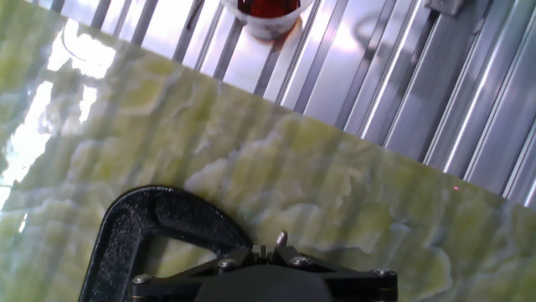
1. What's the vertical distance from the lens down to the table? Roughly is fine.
35 centimeters.
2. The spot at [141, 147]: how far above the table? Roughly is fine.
0 centimeters.
